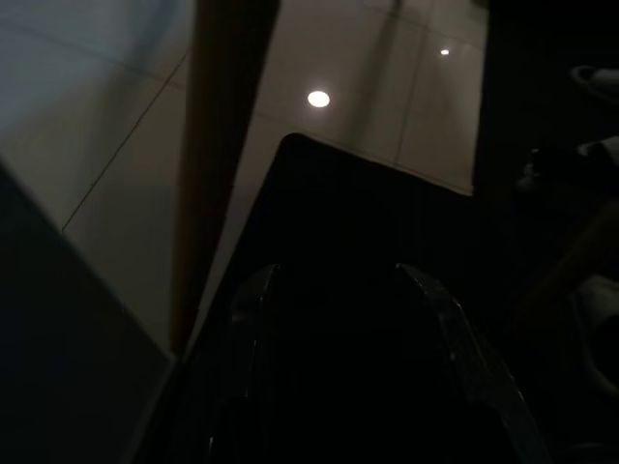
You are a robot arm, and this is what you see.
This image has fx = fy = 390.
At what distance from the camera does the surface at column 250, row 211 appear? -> 77.8 centimetres.
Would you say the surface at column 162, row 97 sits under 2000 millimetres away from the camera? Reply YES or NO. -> YES.
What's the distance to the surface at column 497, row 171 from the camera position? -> 93.1 centimetres.
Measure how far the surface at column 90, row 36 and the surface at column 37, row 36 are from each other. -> 11.3 centimetres.
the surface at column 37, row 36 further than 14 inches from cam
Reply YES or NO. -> YES.
